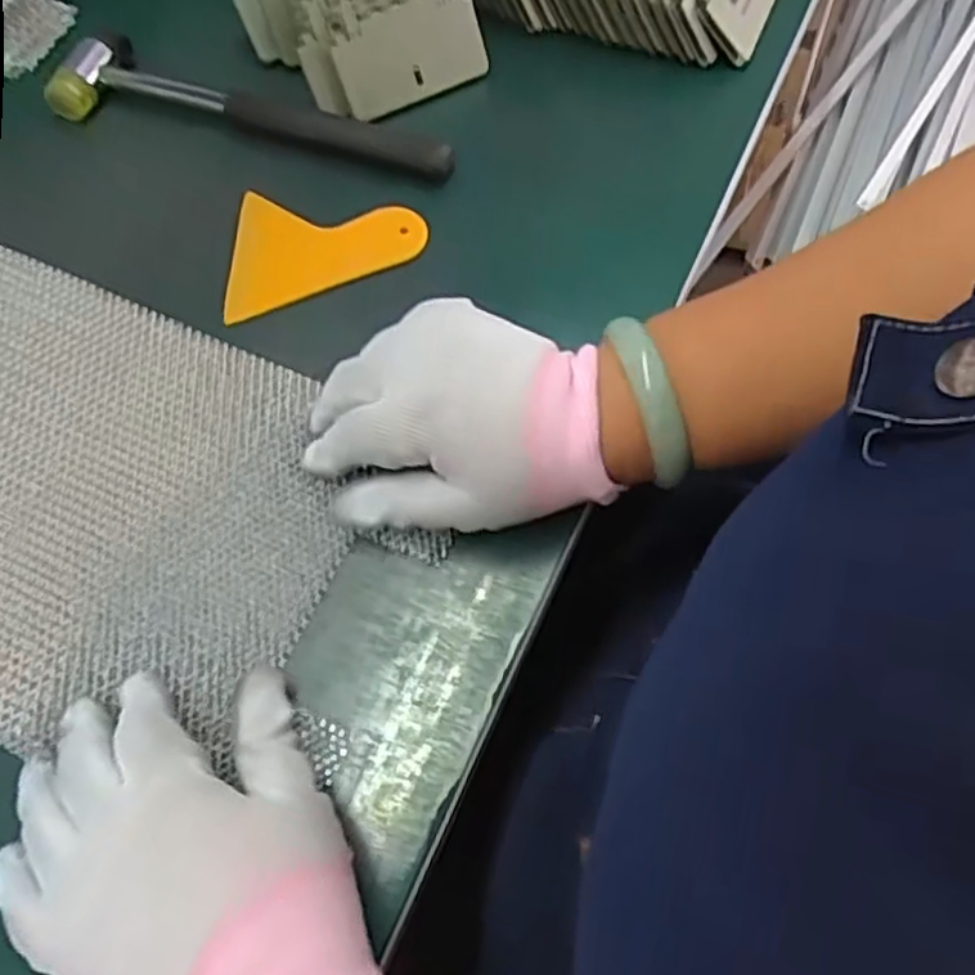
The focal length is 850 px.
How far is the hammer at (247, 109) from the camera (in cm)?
48.3
